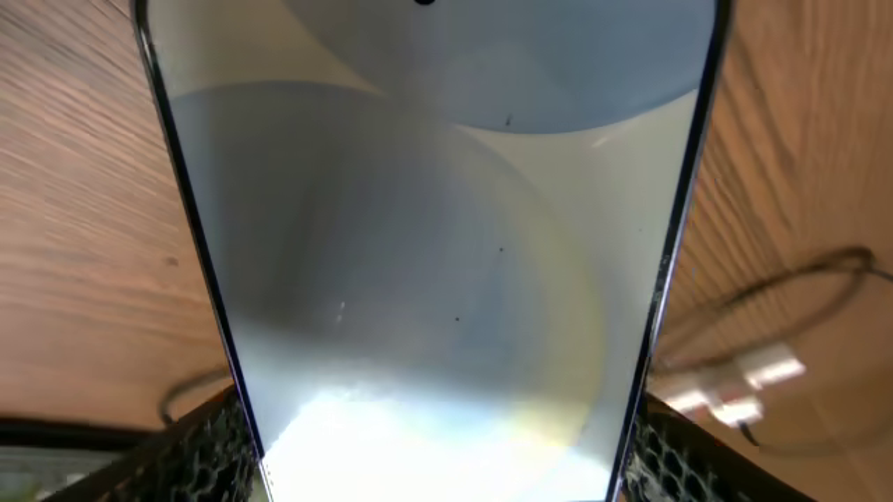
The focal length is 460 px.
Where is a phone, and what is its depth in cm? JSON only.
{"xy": [436, 148], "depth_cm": 6.3}
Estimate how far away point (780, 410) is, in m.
0.789
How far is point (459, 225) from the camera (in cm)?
6.7
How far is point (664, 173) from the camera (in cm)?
6.3
